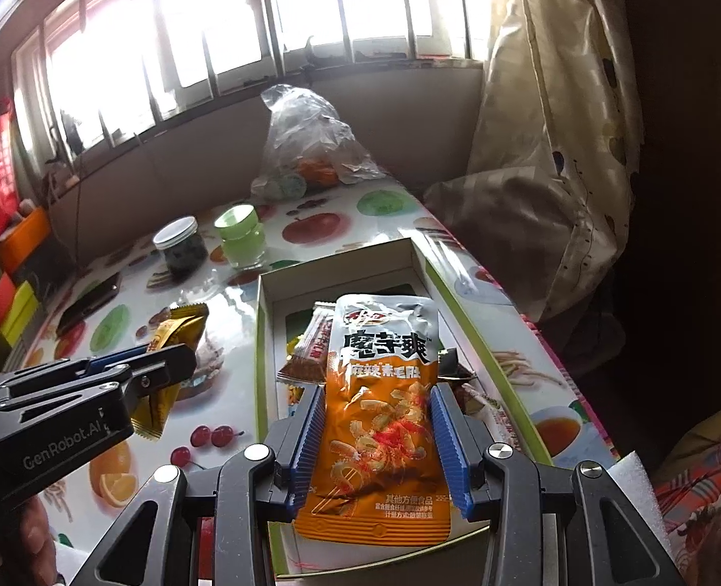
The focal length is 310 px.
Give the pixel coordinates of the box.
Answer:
(267,350)

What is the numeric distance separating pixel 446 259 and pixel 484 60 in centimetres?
56.4

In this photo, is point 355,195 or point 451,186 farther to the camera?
point 451,186

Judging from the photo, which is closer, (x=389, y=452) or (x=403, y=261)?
(x=389, y=452)

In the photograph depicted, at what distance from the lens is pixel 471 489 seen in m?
0.06

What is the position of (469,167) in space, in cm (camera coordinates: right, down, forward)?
(23.8, -28.3, 62.6)

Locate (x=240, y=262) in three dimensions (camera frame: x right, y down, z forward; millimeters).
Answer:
(-148, -39, 362)

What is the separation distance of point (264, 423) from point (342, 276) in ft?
0.53

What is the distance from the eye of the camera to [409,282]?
0.946ft

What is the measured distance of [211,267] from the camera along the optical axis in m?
0.39

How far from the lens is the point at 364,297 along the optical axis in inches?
6.37

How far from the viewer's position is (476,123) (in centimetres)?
61.0

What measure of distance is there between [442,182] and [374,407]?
0.64m

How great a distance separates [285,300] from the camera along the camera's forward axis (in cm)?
29.3

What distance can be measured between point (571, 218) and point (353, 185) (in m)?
0.41

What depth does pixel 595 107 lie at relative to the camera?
351mm

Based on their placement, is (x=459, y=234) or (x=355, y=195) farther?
(x=459, y=234)

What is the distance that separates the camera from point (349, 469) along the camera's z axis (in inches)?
3.83

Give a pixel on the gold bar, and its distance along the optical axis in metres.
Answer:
[159, 401], 0.124 metres
